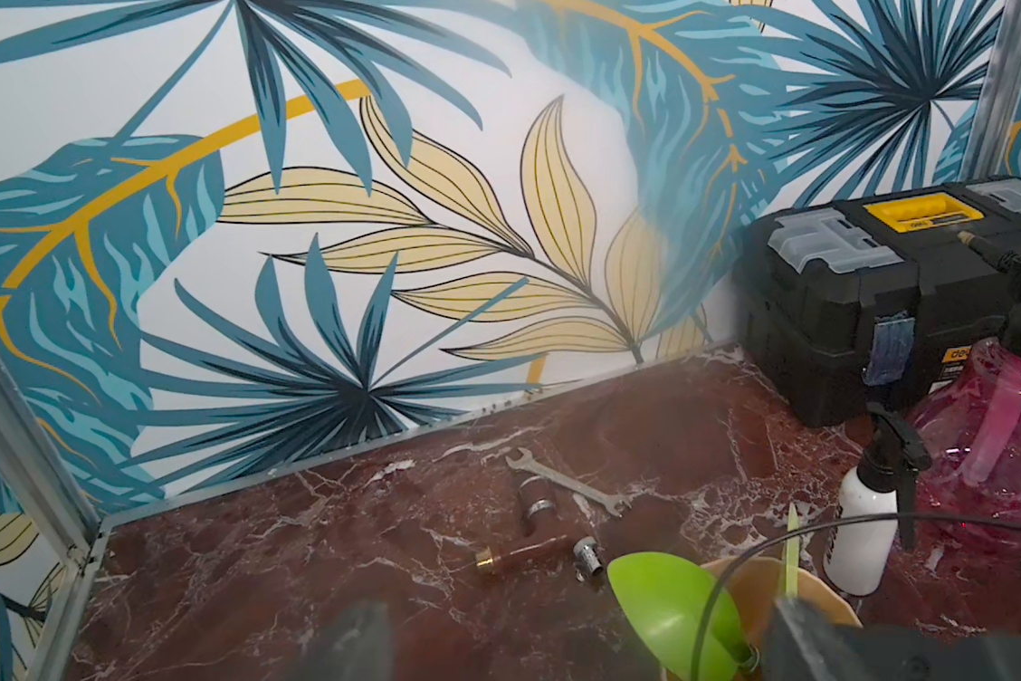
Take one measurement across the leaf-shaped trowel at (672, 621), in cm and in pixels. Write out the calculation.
Real span ≈ 5.8 cm
Edges: (645, 643), (712, 590)
Span in pixels = √((712 − 645)² + (643 − 590)²) = 85 px
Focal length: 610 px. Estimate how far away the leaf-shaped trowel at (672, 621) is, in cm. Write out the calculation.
Distance = focal length × real span / span in pixels = 610 × 5.8 / 85 = 41.6 cm
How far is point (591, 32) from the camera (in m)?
0.634
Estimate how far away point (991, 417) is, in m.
0.524
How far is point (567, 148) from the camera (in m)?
0.679
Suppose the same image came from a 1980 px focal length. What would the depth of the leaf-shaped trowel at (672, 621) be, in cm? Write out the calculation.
Distance = focal length × real span / span in pixels = 1980 × 5.8 / 85 = 135.1 cm
